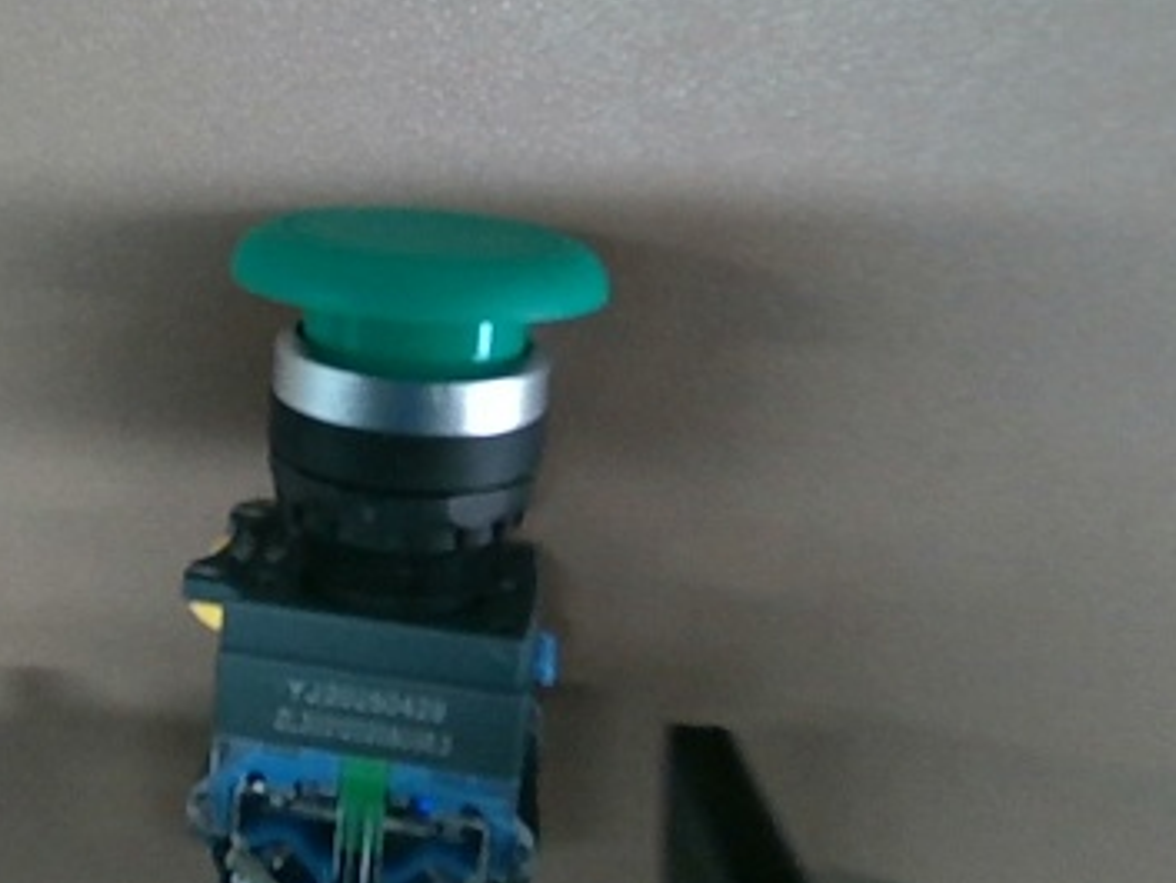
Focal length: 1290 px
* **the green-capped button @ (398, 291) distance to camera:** 5 in
